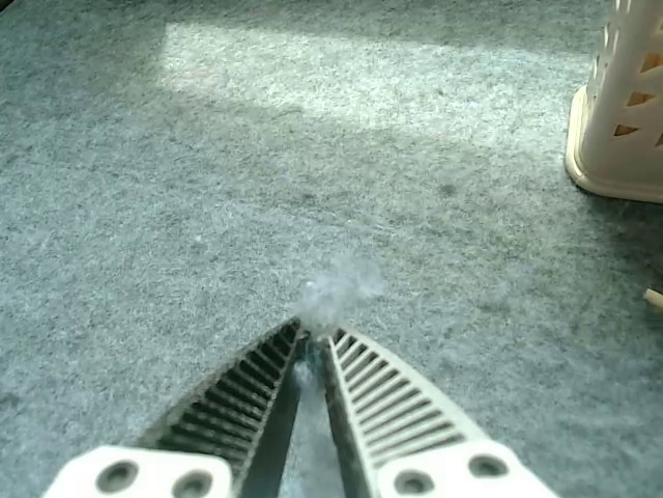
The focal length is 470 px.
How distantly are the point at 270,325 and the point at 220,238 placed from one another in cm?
5.7

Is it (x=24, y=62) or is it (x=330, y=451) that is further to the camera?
(x=24, y=62)

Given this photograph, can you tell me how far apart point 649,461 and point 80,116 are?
346 mm

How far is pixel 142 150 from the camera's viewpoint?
10.91 inches

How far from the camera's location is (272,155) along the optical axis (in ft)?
0.84

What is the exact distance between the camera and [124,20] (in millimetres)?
362

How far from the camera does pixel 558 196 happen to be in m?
0.21

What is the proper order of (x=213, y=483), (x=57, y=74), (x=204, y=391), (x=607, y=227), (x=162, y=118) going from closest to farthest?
(x=213, y=483)
(x=204, y=391)
(x=607, y=227)
(x=162, y=118)
(x=57, y=74)

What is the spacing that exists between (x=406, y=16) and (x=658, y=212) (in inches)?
7.57

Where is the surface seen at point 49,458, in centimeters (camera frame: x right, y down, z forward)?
(-11.3, 8.4, 18.7)

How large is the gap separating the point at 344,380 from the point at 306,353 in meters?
0.02

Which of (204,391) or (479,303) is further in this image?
(479,303)

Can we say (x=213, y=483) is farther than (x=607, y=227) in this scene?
No

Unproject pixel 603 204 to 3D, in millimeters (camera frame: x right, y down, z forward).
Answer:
(118, -19, 204)

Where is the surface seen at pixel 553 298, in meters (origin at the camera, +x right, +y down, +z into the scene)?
(0.088, 0.020, 0.186)

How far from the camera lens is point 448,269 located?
0.657ft

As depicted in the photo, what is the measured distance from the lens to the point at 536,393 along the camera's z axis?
0.17 m

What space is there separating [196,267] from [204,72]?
15.1cm

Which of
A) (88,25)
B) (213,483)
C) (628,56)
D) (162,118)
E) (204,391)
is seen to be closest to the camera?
(213,483)

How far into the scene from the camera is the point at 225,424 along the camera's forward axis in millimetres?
89

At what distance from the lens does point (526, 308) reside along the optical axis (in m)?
0.19

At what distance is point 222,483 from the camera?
0.228 feet

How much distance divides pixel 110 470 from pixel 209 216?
0.18 meters
